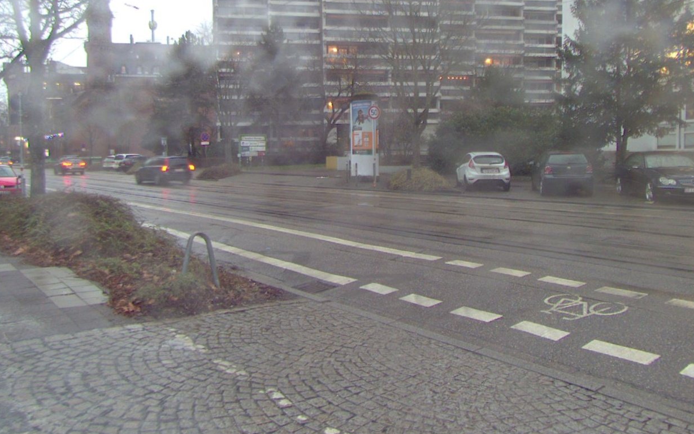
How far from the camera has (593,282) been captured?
22.0 ft

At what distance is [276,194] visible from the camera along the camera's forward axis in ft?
61.2

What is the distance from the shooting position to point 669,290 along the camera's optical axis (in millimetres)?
6340

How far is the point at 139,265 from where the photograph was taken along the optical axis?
763 cm

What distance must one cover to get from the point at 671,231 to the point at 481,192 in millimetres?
9742

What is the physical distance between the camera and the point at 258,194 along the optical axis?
743 inches

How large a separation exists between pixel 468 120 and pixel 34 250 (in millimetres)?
25482

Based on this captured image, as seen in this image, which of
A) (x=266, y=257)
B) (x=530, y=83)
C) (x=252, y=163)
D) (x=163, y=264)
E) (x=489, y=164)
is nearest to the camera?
(x=163, y=264)

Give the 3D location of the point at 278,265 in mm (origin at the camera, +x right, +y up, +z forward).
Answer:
(-983, -655, 7956)

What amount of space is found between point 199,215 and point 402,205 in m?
5.11

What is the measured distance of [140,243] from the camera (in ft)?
28.1

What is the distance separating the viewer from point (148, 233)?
9.96 metres

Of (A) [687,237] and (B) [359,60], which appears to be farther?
(B) [359,60]

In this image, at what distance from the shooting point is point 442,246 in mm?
8942

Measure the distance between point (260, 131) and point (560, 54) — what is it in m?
31.4

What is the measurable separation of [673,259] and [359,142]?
2080 centimetres

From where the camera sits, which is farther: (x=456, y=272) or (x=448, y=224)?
(x=448, y=224)

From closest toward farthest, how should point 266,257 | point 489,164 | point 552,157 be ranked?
point 266,257, point 552,157, point 489,164

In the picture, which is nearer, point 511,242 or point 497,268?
point 497,268

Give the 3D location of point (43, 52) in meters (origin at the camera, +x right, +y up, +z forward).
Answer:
(-7.52, 3.90, 13.09)

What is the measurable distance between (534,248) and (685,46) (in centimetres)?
1741

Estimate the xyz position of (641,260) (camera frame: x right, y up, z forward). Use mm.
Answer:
(3869, -530, 7683)

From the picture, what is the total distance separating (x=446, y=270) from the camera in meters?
7.41
